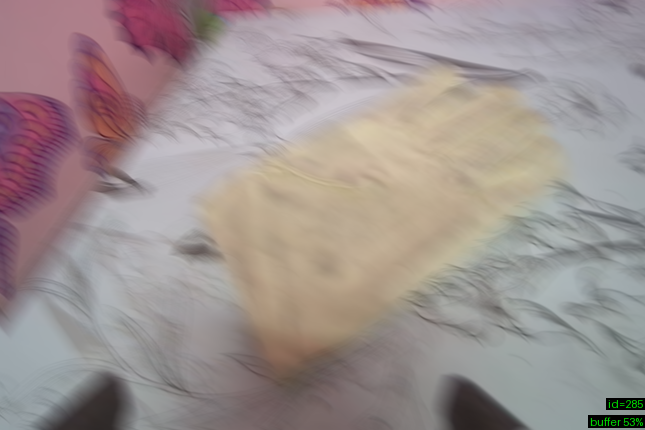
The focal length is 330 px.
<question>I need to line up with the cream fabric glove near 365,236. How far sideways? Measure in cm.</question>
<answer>4.9 centimetres to the right, roughly.</answer>
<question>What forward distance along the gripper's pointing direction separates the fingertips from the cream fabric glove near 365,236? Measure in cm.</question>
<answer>That'd be 10.9 centimetres.</answer>
